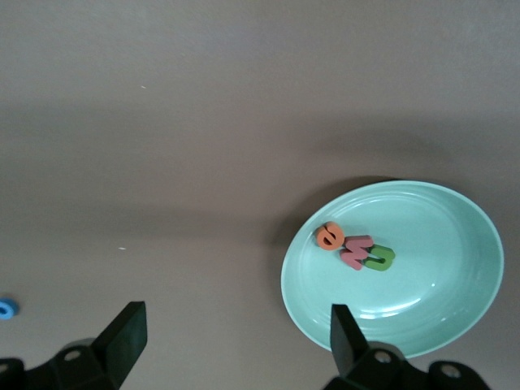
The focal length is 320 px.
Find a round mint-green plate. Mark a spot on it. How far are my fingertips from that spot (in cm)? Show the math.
Where the fingertips would meet: at (241, 310), depth ~ 16.4 cm
Round mint-green plate: at (418, 305), depth ~ 32.1 cm
Ahead = object depth - fingertip depth = 32.1 - 16.4 = 15.7 cm
Right of the fingertips ~ 17.1 cm
Down from the fingertips ~ 5.2 cm
Distance = sqrt(ahead**2 + right**2 + down**2) = sqrt(15.7**2 + 17.1**2 + 5.2**2) = 23.8 cm
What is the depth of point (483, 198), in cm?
28.1
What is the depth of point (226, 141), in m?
0.275
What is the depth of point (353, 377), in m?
0.093
